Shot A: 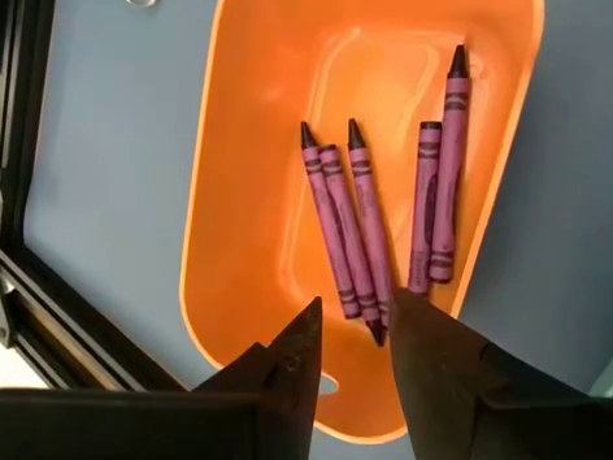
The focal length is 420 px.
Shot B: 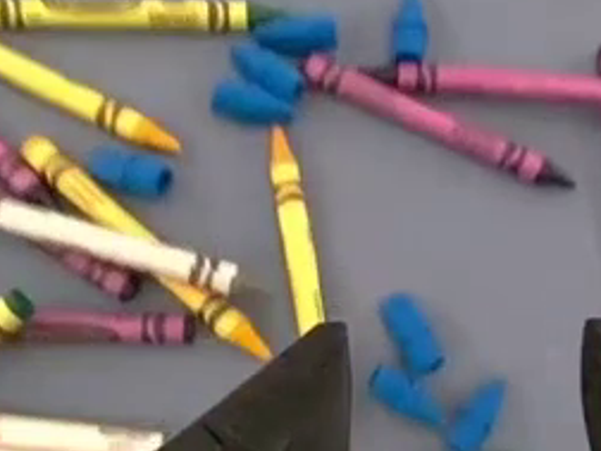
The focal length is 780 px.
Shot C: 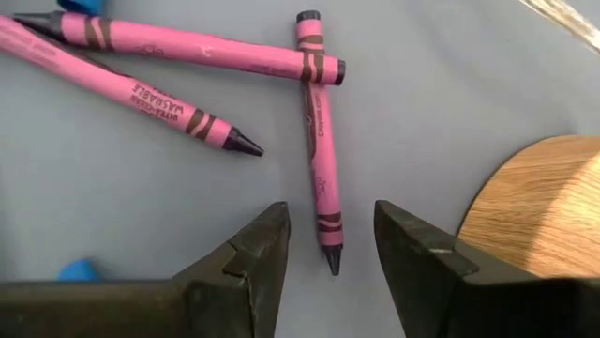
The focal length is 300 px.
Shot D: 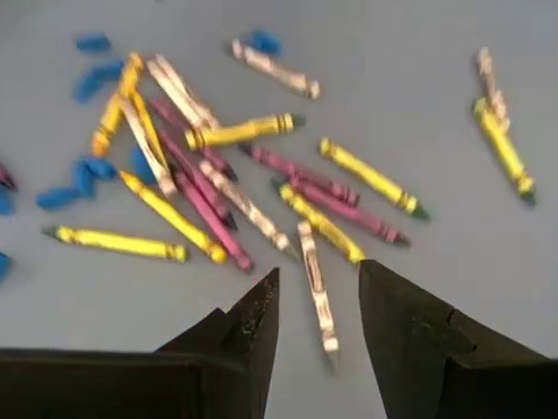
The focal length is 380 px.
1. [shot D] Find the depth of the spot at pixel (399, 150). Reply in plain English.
27.9 cm, roughly.
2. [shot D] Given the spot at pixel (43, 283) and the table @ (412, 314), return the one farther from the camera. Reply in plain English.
The spot at pixel (43, 283) is further.
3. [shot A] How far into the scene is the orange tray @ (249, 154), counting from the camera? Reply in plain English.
Somewhere near 17.6 cm.
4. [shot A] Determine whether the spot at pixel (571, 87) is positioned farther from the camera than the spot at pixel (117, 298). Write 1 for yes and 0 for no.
0
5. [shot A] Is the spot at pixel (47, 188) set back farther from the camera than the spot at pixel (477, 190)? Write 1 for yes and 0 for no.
1
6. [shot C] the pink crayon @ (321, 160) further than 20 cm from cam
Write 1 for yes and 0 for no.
0
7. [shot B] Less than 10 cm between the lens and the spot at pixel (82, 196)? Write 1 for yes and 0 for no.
0
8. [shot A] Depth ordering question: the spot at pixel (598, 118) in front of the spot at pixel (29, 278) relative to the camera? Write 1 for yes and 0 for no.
1
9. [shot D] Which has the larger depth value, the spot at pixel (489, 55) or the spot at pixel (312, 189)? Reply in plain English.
The spot at pixel (489, 55) sits farther back.
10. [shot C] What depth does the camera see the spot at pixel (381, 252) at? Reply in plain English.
Looks like 9.9 cm.
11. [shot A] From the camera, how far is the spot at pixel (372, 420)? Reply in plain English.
Approximately 14.1 cm.
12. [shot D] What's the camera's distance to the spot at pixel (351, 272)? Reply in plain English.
23.8 cm, roughly.
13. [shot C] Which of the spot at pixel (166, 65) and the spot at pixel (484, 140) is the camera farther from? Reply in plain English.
The spot at pixel (484, 140) is further.
